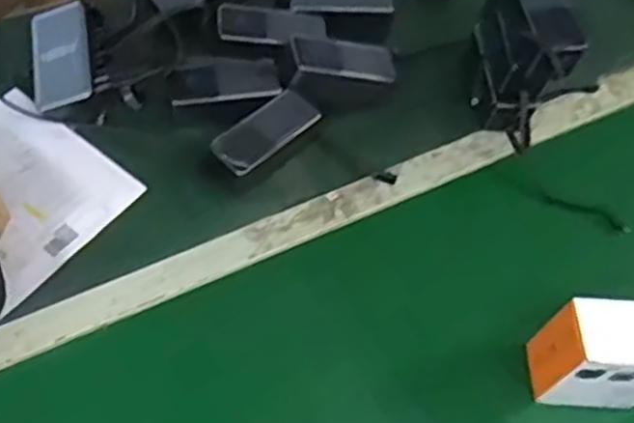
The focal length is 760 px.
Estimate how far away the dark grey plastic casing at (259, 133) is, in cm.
82.7
